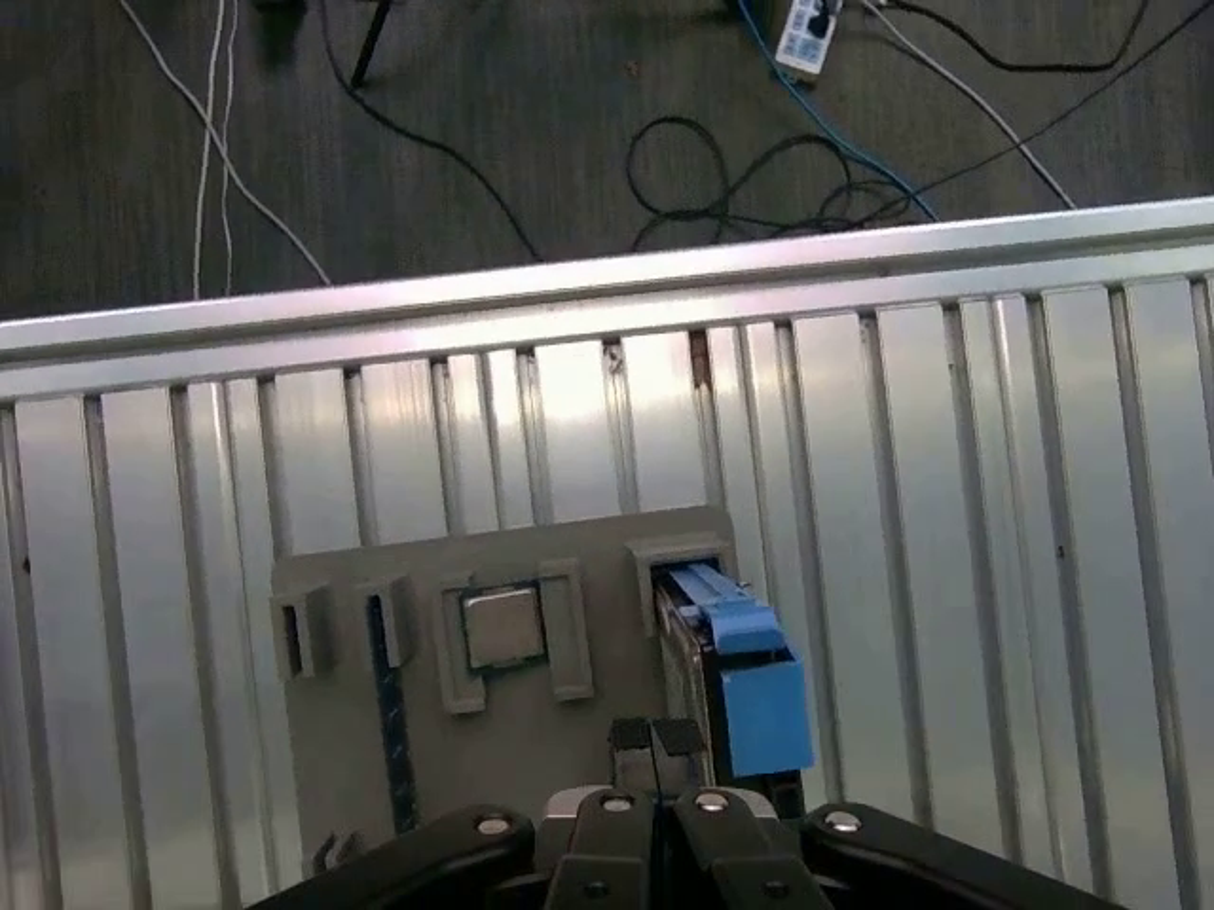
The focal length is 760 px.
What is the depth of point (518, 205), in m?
1.191
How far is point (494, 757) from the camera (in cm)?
33.2
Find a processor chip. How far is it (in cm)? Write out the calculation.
Location: (503, 628)
Edges: (498, 588), (507, 665)
Size in pixels = √((507 - 498)² + (665 - 588)²) = 78 px
True size ≈ 3.4 cm
Depth = focal length · true size / size in pixels = 760 · 3.4 / 78 = 33.1 cm
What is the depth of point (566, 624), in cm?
32.7
